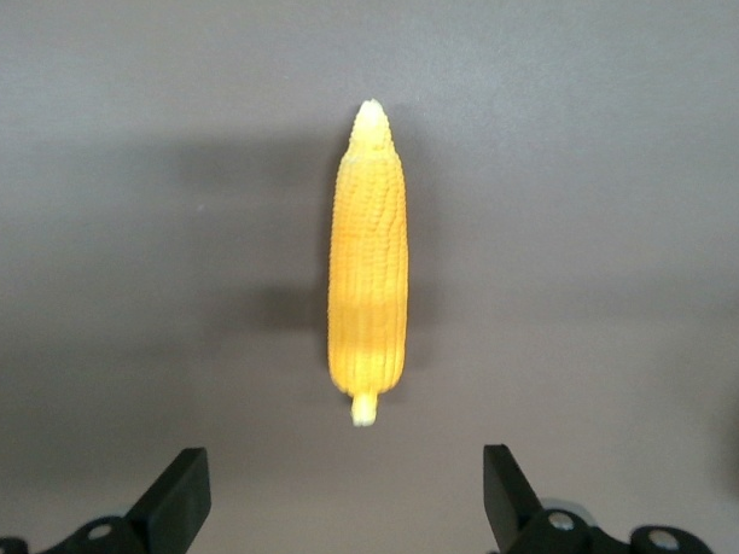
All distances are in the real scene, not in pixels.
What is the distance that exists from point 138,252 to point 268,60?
0.504 feet

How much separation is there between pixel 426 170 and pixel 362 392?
147mm

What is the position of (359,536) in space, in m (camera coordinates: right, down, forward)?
(-0.009, 0.217, 0.387)

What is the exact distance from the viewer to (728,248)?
0.999 feet

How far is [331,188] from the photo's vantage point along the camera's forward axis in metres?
0.302

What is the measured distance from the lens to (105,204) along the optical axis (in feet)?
1.016

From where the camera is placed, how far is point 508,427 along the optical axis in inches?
13.82

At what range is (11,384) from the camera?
35.2 cm

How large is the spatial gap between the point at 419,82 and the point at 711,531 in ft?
1.393

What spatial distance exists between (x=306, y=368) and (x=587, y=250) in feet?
0.696

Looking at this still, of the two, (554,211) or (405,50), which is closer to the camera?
(405,50)

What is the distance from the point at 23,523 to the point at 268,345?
27.4 cm

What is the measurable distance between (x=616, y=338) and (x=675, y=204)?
9.8cm

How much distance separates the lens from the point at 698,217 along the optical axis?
299 mm

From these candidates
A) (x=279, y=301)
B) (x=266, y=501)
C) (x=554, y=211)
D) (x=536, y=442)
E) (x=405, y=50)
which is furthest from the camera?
(x=266, y=501)

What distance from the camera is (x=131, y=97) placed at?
0.289 meters

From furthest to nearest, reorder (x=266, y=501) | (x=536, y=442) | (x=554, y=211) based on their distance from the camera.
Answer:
(x=266, y=501) > (x=536, y=442) > (x=554, y=211)

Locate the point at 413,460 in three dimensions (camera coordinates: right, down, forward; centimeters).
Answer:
(3.5, 14.4, 36.2)

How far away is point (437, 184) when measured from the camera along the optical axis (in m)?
0.299

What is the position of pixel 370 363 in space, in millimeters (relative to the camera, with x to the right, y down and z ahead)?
(0, 53, 286)

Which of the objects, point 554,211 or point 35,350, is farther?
point 35,350

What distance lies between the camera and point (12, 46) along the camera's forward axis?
28.3 centimetres

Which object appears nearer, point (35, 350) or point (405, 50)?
point (405, 50)
